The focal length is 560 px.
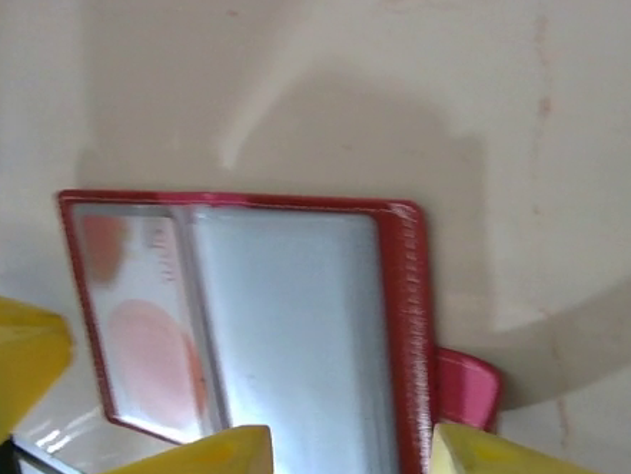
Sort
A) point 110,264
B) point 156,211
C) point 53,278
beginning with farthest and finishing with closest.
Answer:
point 53,278
point 110,264
point 156,211

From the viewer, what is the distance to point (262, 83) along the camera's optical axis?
0.160 meters

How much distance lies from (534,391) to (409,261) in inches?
1.77

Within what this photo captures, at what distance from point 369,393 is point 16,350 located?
4.82 inches

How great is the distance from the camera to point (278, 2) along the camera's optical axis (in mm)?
150

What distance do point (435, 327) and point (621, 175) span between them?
59 millimetres

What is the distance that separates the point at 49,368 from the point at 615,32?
0.202 metres

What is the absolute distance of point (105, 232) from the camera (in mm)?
210

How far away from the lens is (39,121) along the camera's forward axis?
231 mm

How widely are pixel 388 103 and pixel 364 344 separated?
6.4 centimetres

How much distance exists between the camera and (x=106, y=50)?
19.5 cm

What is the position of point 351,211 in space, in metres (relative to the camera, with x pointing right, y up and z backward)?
(0.010, 0.007, -0.148)

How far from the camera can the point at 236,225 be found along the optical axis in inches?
6.65

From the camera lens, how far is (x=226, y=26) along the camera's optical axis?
16.2cm

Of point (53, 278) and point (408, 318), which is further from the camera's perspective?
point (53, 278)

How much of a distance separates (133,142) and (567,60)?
0.472ft

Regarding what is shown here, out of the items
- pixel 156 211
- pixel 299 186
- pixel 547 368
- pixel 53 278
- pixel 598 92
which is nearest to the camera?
pixel 598 92

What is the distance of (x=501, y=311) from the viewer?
0.446 feet

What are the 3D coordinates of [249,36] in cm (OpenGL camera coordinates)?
(-1.8, 5.6, -15.9)

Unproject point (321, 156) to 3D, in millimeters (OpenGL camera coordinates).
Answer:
(2, 22, -155)

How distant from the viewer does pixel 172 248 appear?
0.189 meters

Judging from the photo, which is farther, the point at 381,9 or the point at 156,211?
the point at 156,211

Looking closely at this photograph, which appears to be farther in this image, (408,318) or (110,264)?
(110,264)
